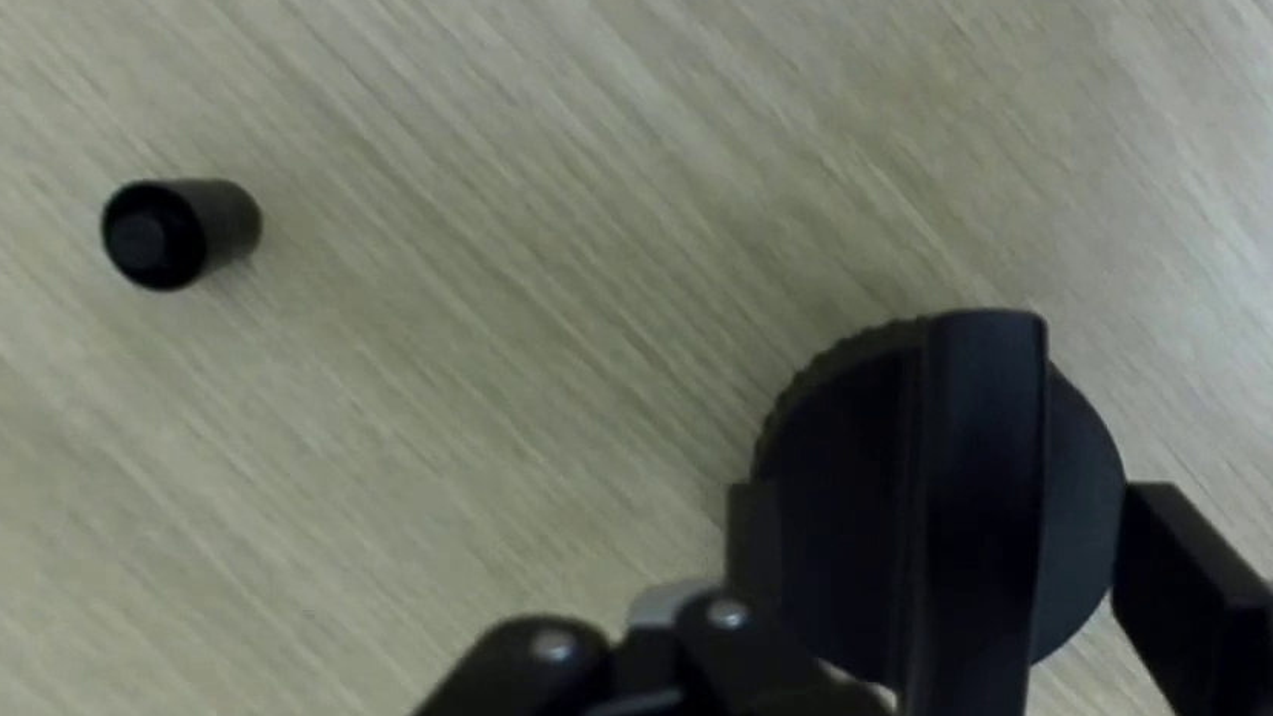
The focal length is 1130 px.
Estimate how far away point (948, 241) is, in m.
0.205
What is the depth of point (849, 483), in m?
0.194
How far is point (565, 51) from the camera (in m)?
0.197
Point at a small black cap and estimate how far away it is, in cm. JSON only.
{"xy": [183, 222], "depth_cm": 18.4}
